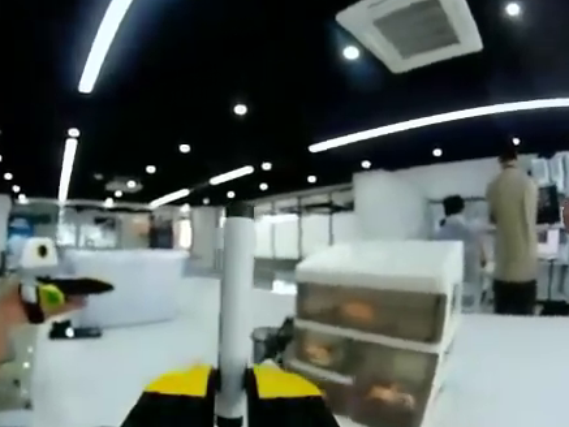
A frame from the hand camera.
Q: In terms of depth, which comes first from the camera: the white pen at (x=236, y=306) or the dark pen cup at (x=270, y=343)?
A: the white pen
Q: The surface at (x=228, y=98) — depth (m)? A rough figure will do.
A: 3.0 m
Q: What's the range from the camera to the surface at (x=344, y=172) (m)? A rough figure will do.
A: 5.8 m
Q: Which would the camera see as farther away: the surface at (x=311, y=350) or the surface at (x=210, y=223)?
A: the surface at (x=210, y=223)
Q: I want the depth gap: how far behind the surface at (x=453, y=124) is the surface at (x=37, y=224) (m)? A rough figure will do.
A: 0.9 m
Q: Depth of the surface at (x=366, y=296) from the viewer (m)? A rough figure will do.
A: 0.3 m
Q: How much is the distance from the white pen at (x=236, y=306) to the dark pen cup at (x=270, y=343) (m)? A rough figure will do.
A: 0.4 m
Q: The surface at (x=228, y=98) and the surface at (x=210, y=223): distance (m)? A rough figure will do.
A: 3.0 m
